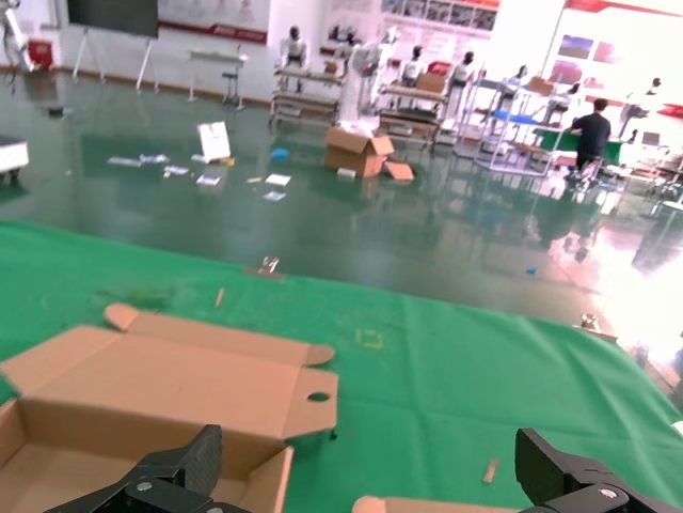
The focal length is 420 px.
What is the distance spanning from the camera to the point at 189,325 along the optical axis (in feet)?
1.888

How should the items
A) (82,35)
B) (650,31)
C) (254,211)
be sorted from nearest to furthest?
(254,211) → (650,31) → (82,35)

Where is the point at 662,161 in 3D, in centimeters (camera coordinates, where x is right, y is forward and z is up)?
(453.1, 588.2, 138.1)

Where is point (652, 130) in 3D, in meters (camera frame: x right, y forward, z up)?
(4.281, 5.730, 1.775)

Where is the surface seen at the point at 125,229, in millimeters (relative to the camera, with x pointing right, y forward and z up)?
(-1414, 2693, 193)

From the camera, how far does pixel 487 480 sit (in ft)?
1.399

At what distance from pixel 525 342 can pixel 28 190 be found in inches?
136.74

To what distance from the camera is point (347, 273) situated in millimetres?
2684

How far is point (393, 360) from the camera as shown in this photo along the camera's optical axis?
58.1 cm

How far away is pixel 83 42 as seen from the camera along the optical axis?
597.9 cm

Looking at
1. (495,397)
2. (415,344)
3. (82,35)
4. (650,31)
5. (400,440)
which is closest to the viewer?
(400,440)

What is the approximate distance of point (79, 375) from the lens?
413 mm

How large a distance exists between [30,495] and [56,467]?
0.027 m

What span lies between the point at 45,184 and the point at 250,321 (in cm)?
330.9

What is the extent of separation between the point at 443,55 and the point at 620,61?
2.318m

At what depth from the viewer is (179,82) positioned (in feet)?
20.581

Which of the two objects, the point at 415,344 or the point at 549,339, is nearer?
the point at 415,344

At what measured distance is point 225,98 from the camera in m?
6.351

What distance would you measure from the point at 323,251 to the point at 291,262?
29.8cm

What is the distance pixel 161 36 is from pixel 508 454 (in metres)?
7.110

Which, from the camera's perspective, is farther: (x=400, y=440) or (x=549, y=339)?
(x=549, y=339)

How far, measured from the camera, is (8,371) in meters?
0.390

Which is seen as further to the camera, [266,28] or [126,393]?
[266,28]
